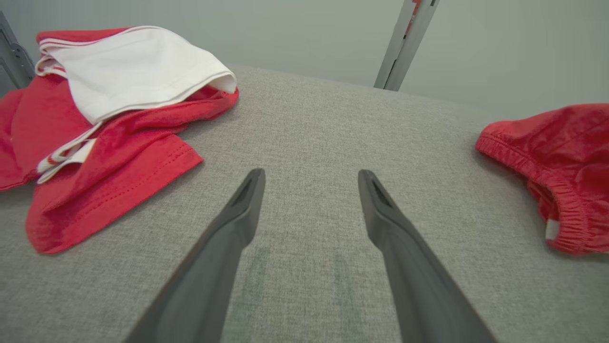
<question>Quick one: depth of pixel (x=507, y=177)? Roughly is fine.</question>
<answer>The camera is 9 in from pixel (x=507, y=177).</answer>
<question>What's the depth to pixel (x=299, y=225)? Roughly is fine.</question>
<answer>Looks like 6 in.</answer>
<question>What's the z-distance of pixel (x=274, y=104) from the camera? Roughly is fine.</question>
<answer>Estimated at 10 in.</answer>
<question>Pixel (x=272, y=124): less than 6 in from camera? Reply YES or NO.</question>
<answer>NO</answer>
<question>please estimate depth for pixel (x=190, y=52)
Roughly is fine.</question>
<answer>I'd say 8 in.</answer>
<question>Which is farther away in this picture, pixel (x=487, y=60) or pixel (x=119, y=189)?</question>
<answer>That's pixel (x=487, y=60).</answer>
<question>Please give distance of pixel (x=487, y=60) from pixel (x=272, y=124). Roughly is fine.</question>
<answer>approx 27 in</answer>
